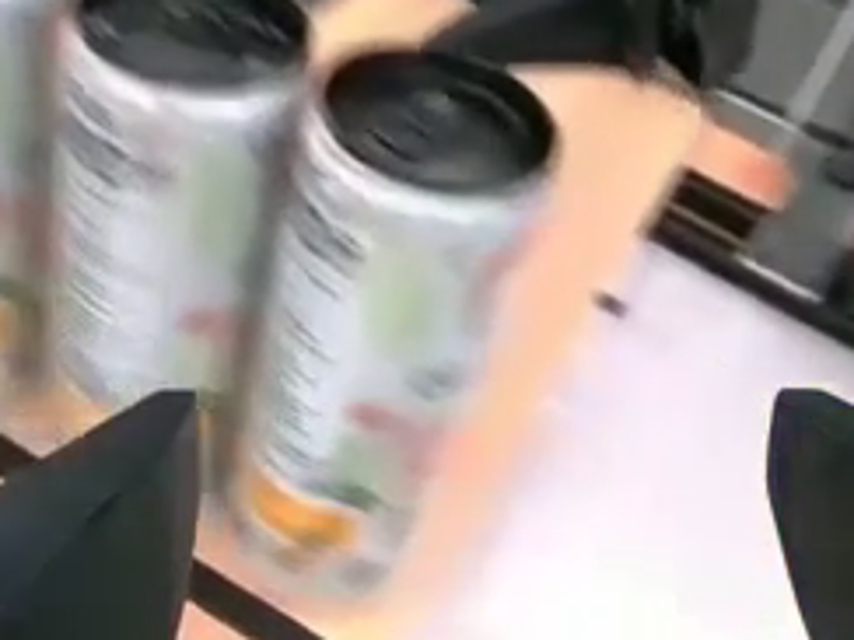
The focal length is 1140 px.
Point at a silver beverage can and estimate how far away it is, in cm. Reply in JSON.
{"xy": [180, 50], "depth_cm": 24.6}
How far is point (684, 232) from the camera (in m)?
0.743
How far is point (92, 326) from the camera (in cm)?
28.5
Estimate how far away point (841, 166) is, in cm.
80.6
